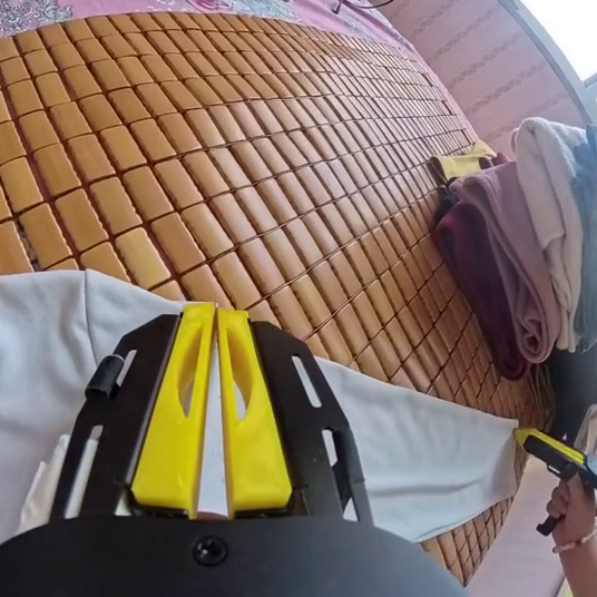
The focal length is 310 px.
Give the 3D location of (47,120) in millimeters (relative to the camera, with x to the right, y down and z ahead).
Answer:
(-223, -173, 199)

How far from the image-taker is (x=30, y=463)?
0.131m

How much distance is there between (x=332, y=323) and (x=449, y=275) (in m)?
0.294

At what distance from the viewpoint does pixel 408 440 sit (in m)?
0.338

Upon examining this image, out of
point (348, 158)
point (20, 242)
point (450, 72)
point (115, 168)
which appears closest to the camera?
point (20, 242)

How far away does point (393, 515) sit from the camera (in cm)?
31.2

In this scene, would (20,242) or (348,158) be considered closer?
(20,242)

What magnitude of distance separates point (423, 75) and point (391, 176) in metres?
0.703

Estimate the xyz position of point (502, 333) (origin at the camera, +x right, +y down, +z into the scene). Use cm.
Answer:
(37.2, 5.9, 51.1)

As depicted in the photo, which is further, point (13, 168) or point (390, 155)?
point (390, 155)

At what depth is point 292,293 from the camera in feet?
1.015

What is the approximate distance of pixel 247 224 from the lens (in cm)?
29.9

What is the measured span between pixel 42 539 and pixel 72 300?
176 millimetres

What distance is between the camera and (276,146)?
0.355 meters

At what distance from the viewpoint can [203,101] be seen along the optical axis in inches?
12.13

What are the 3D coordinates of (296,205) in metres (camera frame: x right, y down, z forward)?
(0.000, -0.104, 0.346)

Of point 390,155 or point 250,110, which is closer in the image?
point 250,110

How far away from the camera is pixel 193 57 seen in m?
0.323

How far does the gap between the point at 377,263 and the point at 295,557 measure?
38.1cm

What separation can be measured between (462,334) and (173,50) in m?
0.594

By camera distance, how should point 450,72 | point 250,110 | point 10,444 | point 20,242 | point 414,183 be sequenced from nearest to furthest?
point 10,444, point 20,242, point 250,110, point 414,183, point 450,72

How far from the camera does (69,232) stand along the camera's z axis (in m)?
0.198

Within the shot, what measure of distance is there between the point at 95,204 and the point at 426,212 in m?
0.499
